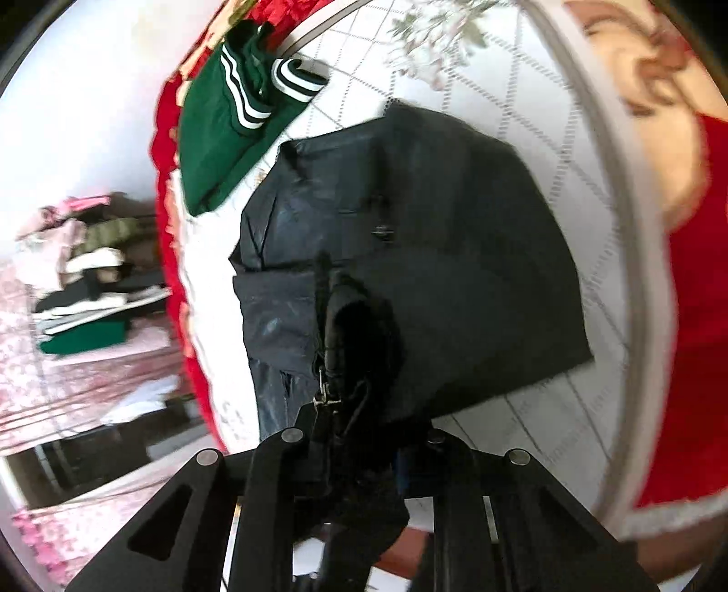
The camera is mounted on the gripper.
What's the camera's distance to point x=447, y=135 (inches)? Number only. 7.4
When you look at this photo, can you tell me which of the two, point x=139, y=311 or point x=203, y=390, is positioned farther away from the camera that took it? point x=139, y=311
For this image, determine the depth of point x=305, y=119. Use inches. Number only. 11.3
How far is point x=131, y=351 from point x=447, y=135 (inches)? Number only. 76.6
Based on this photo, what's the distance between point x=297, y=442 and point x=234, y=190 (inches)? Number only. 18.4
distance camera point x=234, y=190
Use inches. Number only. 16.4
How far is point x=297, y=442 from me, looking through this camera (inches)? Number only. 2.7
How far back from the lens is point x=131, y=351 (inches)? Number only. 50.6
